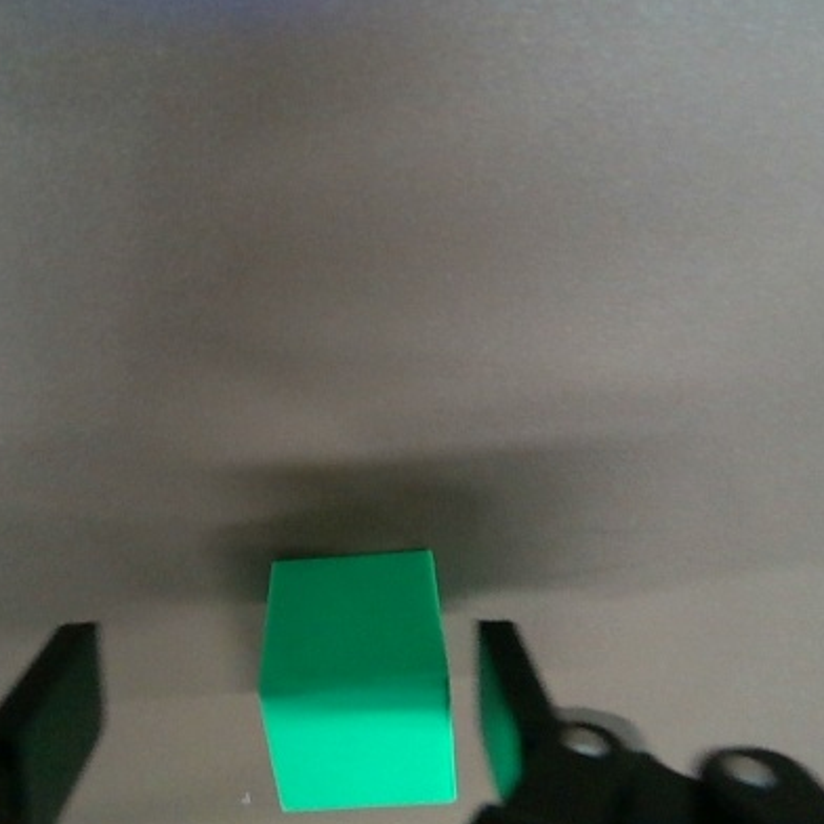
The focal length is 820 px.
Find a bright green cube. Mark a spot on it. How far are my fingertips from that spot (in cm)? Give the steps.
Where the fingertips would meet: at (287, 648), depth ≈ 16.4 cm
Bright green cube: at (358, 717), depth ≈ 14.1 cm
Ahead = object depth − fingertip depth = 14.1 − 16.4 = -2.3 cm
Right of the fingertips ≈ 1.4 cm
Down from the fingertips ≈ 0.4 cm
Straight-line distance = √(ahead² + right² + down²) = √((-2.3)² + 1.4² + 0.4²) = 2.7 cm
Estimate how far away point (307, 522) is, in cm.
17.1
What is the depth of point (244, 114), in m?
0.135
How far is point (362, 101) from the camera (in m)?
0.134
